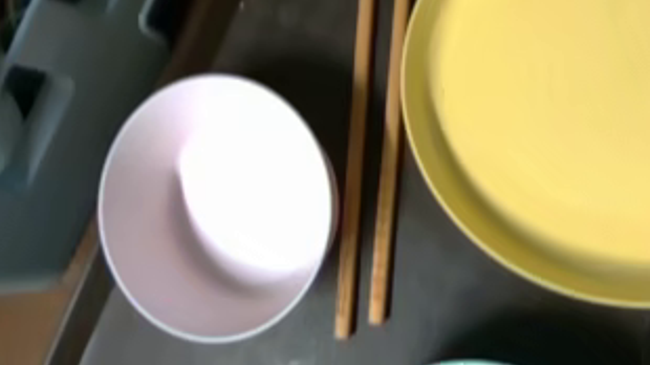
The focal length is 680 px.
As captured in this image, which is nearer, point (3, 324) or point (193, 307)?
point (193, 307)

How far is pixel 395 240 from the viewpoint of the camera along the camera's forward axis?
330 mm

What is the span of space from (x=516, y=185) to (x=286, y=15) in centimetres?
14.4

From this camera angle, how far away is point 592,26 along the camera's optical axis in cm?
30.0

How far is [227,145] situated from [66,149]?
8.3 cm

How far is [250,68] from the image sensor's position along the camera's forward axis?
356 millimetres

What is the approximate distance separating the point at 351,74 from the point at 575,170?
4.47 inches

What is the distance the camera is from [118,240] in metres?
0.334

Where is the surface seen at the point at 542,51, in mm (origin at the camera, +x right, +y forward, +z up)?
(98, 307, 60)

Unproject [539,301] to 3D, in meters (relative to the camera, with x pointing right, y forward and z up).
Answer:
(0.093, 0.308, -0.051)

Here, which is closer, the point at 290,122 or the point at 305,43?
the point at 290,122

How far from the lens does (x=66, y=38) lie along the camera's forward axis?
31.0 cm

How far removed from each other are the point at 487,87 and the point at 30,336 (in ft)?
0.970

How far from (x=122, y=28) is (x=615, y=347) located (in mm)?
271

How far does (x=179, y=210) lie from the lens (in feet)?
1.186

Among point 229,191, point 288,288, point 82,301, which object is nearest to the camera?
point 288,288

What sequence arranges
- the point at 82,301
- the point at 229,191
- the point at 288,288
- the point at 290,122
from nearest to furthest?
1. the point at 290,122
2. the point at 288,288
3. the point at 229,191
4. the point at 82,301

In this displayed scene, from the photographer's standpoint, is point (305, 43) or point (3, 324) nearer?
point (305, 43)

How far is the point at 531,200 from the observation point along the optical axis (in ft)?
1.012

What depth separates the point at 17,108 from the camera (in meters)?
0.320

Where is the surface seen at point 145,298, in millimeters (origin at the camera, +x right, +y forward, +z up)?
(-84, 325, -54)

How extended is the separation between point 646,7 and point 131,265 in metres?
0.264

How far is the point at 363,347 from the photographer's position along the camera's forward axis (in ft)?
1.097
